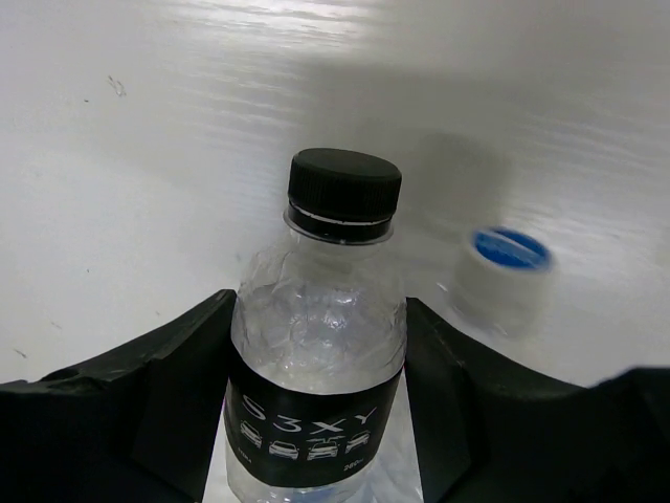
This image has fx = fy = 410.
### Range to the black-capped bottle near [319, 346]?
115 mm.

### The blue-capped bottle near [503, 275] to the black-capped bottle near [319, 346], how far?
106 mm.

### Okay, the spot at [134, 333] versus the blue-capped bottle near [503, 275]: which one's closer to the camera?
The blue-capped bottle near [503, 275].

